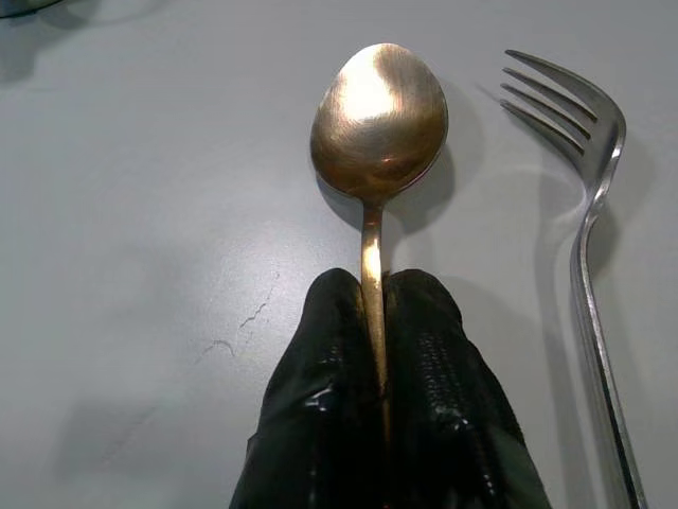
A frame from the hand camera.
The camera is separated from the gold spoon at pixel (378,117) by 11.6 centimeters.
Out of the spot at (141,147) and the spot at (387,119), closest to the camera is the spot at (387,119).
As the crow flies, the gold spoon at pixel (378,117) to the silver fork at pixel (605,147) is 6.2 centimeters.
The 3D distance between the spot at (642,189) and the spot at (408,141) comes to 6.6 centimeters.
